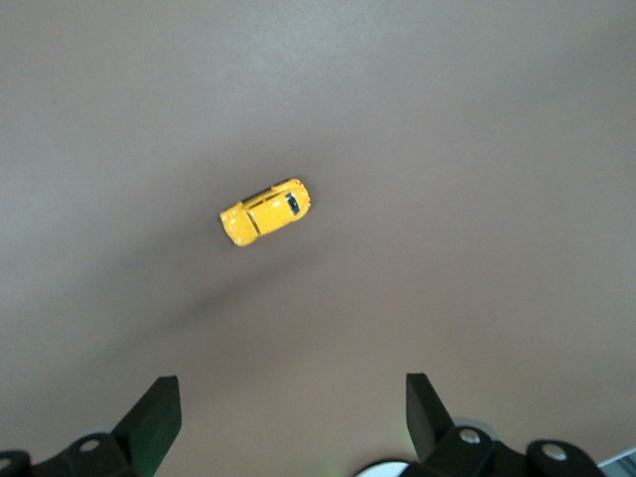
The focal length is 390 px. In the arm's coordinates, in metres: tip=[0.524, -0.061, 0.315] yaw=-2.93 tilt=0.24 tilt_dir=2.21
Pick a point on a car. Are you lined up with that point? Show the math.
Car: at (266, 213)
Spot straight below the gripper: (282, 209)
Error right in the picture ≈ -0.017 m
Error up in the picture ≈ -0.003 m
Picture right, in the arm's axes = (cos(yaw), sin(yaw)) = (cos(-2.93), sin(-2.93)) = (-0.978, -0.210)
Picture up, in the arm's axes = (-sin(yaw), cos(yaw)) = (0.210, -0.978)
Move = error right · picture right + error up · picture up = -0.017 · (-0.978, -0.210) + (-0.003) · (0.210, -0.978) = (0.016, 0.007) m
New position = tip + move = (0.524, -0.061) + (0.016, 0.007) = (0.540, -0.054) m
Distance to move = √(0.016² + 0.007²) = 0.017 m
Lined up (within 0.02 m)? 0.017 < 0.02, so yes
